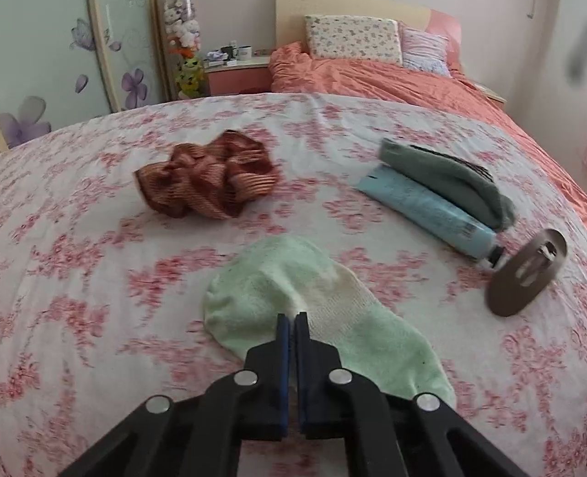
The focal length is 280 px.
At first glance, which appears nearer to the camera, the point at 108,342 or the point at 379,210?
the point at 108,342

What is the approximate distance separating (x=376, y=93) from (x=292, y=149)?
1.195 meters

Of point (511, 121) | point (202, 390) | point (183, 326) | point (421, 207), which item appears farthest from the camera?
point (511, 121)

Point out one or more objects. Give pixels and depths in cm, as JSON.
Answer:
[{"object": "pale green sock", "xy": [317, 304], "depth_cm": 13.4}, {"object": "floral desk", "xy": [64, 277], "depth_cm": 14.4}]

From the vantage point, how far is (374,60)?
1.600 m

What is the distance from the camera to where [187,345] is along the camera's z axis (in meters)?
0.122

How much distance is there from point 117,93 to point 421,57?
2031 millimetres

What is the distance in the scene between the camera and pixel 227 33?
165.5cm

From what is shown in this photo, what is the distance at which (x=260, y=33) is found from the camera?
168.3 centimetres

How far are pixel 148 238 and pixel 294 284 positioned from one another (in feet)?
0.338

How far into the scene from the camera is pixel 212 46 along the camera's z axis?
1707mm

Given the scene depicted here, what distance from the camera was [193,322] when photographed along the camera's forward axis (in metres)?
0.131

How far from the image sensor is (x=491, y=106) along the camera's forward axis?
134.6 centimetres

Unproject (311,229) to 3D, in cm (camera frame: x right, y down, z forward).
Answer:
(1.1, -0.6, 17.6)

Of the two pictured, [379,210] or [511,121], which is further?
[511,121]

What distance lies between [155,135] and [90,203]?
11.8cm

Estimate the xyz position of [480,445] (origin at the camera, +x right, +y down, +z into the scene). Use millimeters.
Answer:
(49, 52, 45)

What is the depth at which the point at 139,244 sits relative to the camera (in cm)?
16.5
